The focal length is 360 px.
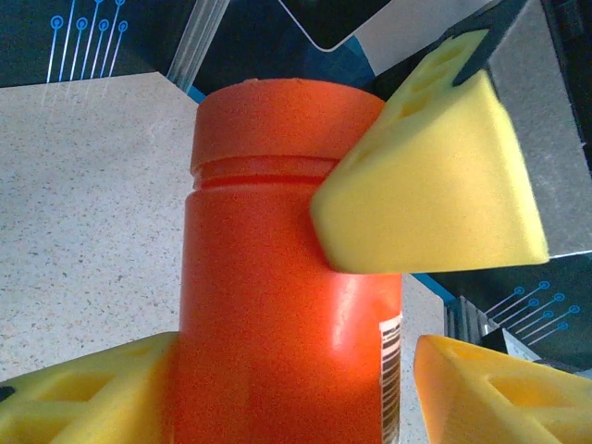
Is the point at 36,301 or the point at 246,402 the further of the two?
the point at 36,301

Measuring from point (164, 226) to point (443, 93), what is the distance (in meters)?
0.412

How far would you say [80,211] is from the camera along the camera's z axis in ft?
1.250

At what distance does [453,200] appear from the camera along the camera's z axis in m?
0.062

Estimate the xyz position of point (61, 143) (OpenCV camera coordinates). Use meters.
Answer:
(-0.283, -0.094, 0.430)

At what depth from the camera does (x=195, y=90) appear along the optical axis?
2.434 feet

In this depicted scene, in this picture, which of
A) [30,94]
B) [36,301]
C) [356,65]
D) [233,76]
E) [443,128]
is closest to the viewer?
[443,128]

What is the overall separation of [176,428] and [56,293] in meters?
0.294

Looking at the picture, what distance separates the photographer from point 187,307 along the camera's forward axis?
0.078 meters

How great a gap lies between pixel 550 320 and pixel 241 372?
0.817 m

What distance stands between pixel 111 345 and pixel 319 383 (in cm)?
29.8

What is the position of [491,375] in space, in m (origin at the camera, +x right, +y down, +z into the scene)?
(0.037, 0.029, 0.068)

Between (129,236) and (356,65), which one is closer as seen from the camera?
(129,236)

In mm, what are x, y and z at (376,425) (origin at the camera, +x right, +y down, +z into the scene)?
(17, 43, 75)

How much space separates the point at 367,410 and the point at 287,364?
0.021m

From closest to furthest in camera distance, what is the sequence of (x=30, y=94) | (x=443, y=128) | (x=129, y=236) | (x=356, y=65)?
(x=443, y=128) → (x=129, y=236) → (x=30, y=94) → (x=356, y=65)

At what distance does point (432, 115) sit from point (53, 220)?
39.7 centimetres

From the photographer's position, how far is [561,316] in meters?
0.682

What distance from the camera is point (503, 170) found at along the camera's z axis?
0.196ft

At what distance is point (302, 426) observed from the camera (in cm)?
6.8

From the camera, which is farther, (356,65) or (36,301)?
(356,65)

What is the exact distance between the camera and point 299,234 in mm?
69

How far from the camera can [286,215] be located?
69 mm
